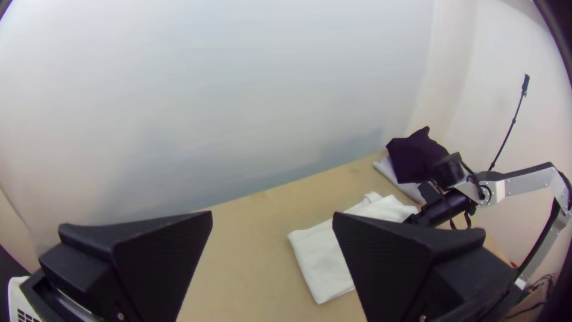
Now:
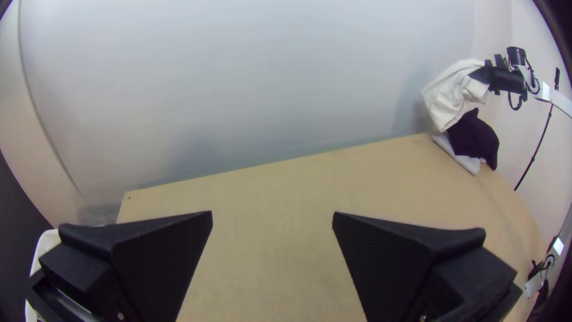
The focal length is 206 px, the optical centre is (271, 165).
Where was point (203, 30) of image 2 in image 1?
[108, 76]
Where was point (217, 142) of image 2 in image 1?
[140, 188]
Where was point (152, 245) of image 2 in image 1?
on the gripper
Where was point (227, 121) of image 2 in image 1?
[145, 169]
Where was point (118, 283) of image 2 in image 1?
on the gripper
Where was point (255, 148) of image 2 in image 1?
[178, 191]
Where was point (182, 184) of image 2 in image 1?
hidden
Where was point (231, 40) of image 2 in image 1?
[136, 84]
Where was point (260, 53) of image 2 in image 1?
[167, 95]
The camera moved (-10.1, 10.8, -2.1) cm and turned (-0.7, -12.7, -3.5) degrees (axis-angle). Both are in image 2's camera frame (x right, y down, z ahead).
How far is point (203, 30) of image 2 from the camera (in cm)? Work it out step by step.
Match in image 1: (108, 76)
Lens distortion: too large to triangulate
Depth ≈ 39.2 cm
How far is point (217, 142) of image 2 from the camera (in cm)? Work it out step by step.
Match in image 1: (140, 188)
Lens distortion: too large to triangulate
Depth ≈ 58.9 cm
